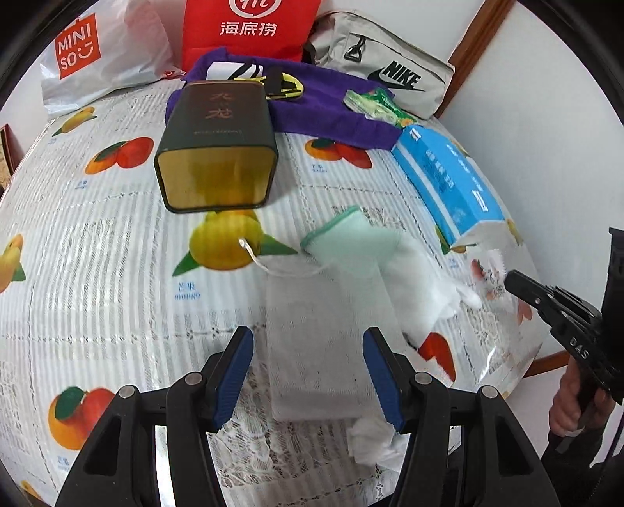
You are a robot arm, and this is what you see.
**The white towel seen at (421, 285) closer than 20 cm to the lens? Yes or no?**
Yes

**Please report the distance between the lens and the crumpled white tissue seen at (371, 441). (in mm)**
~115 mm

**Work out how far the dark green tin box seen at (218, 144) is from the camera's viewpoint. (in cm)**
~12.1 cm

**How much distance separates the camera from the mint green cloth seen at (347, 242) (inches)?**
~7.3 in

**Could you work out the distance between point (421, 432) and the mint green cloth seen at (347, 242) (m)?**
~0.152 m

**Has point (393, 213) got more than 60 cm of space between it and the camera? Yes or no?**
No

